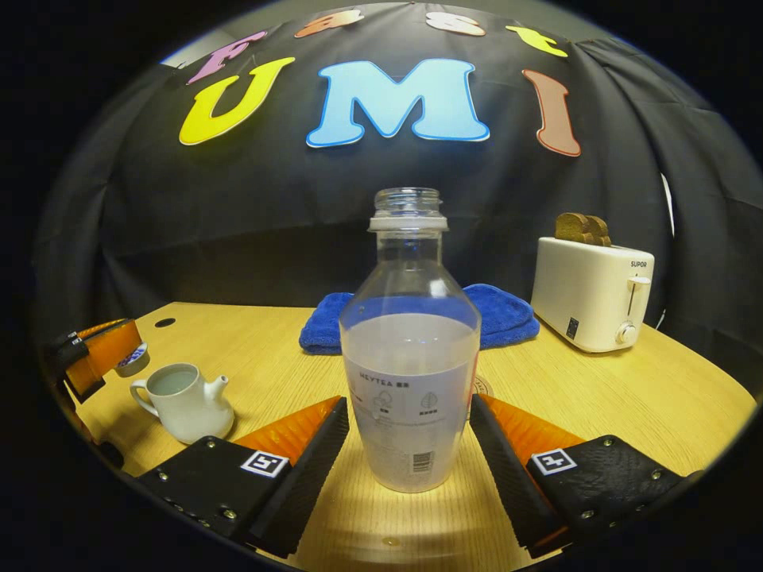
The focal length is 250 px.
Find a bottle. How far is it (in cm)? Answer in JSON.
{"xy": [410, 350], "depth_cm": 8.4}
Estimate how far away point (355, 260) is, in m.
0.455
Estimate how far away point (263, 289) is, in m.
0.469
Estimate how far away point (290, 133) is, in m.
0.363
